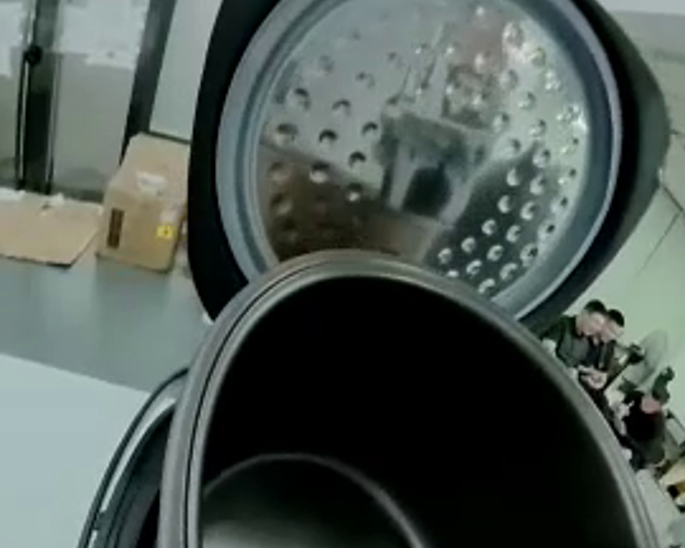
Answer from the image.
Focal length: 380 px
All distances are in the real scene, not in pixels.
[request] What's the distance between pixel (44, 84) and pixel (280, 125)? Tell me briefly.
[reply] About 3.17 m apart.
[request] between pixel (280, 125) and pixel (46, 140) which is further from camera
Answer in a sentence.
[reply] Pixel (46, 140) is the farther one.
[request] Note to self: check how much farther pixel (44, 84) is from the camera than pixel (455, 84). Tell me briefly.
[reply] Roughly 2.04 m farther from the camera.
